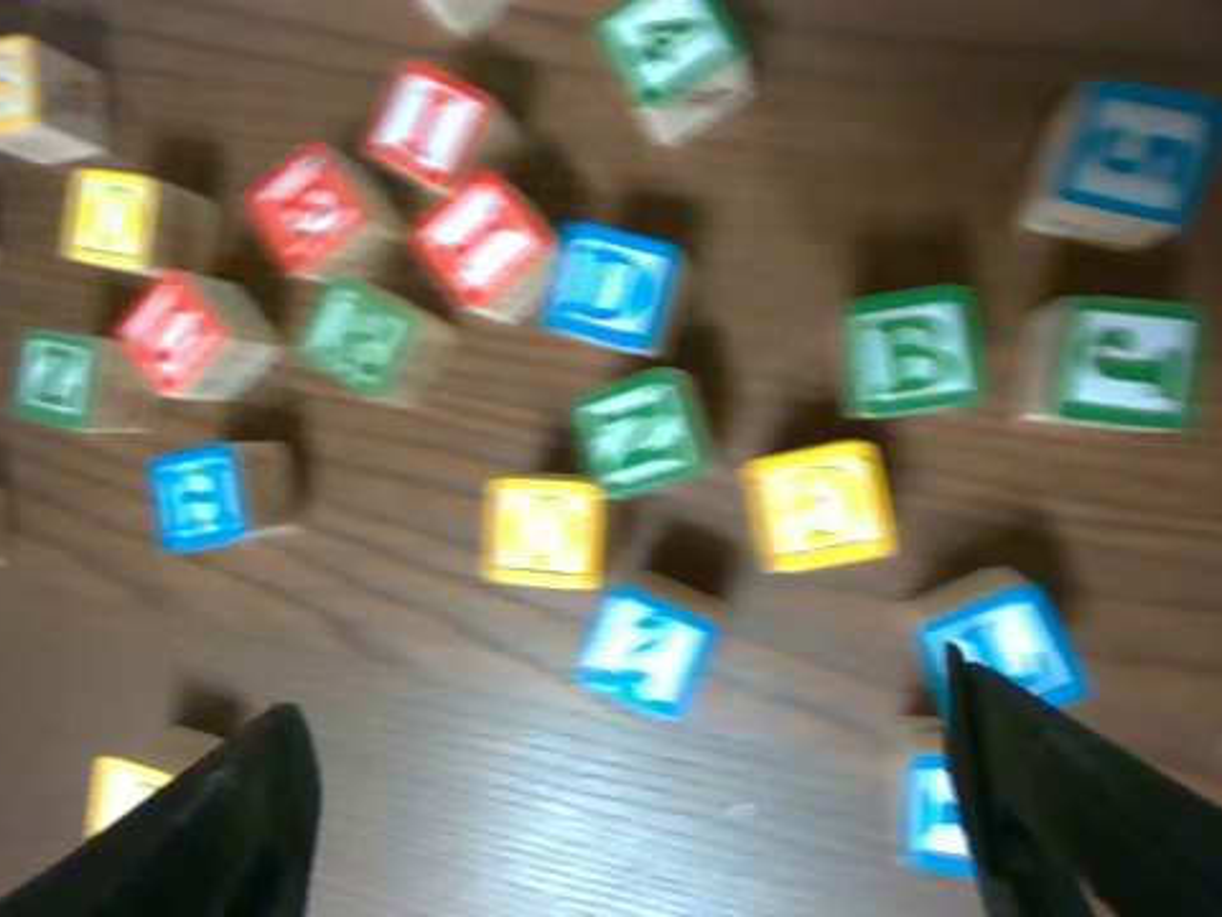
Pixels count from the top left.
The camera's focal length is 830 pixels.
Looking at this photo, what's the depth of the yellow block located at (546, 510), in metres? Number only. 0.229
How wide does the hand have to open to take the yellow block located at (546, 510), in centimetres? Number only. 3.4
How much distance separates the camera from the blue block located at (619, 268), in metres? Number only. 0.223
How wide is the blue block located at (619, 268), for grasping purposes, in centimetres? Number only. 3.3
